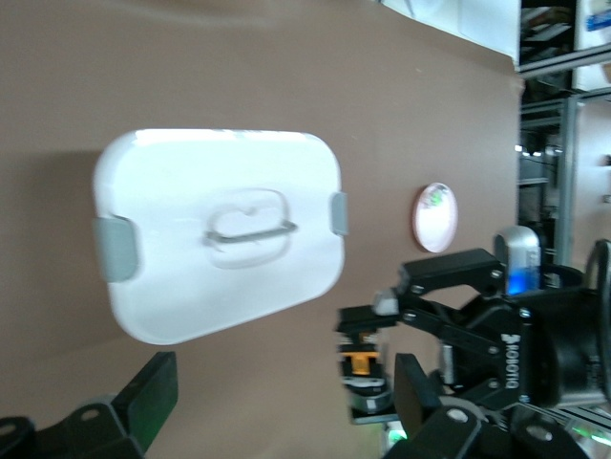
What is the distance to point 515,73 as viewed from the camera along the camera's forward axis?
1238 mm

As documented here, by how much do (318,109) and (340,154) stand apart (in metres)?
0.101

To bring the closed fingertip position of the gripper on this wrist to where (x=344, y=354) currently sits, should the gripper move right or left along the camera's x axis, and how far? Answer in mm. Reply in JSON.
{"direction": "right", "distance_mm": 33}

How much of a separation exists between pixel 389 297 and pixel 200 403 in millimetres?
500

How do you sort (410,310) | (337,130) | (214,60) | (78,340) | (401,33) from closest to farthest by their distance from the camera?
1. (410,310)
2. (78,340)
3. (214,60)
4. (337,130)
5. (401,33)

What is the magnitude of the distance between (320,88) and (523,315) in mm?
593

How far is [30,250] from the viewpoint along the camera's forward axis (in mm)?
446

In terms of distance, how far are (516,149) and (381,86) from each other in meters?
0.747

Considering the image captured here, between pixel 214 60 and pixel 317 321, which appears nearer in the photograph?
pixel 214 60

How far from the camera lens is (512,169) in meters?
1.282

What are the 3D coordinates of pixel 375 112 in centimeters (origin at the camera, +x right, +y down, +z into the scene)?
(14.8, -26.7, 81.5)

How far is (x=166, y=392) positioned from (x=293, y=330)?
0.589 m

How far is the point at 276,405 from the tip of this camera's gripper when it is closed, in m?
0.605

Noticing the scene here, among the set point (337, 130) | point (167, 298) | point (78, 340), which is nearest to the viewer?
point (167, 298)

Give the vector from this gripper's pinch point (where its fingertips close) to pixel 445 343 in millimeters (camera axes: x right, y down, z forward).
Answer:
(99, 9, 75)

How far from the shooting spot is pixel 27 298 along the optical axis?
449mm

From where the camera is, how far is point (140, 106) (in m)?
0.512

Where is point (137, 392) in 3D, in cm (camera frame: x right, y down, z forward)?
(-5.5, 5.1, 11.9)

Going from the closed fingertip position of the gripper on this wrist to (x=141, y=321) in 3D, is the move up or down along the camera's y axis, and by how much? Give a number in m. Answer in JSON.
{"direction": "down", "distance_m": 0.030}

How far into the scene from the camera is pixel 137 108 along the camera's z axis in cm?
51.0

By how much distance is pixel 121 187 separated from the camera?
1.203ft

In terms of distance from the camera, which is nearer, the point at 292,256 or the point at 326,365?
the point at 292,256

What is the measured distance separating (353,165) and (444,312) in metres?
0.580

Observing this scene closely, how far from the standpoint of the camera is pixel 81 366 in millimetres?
492

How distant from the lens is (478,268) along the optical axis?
0.222 meters

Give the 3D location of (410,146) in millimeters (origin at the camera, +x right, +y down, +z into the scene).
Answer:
(248, -212, 903)

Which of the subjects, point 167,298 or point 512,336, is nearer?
point 512,336
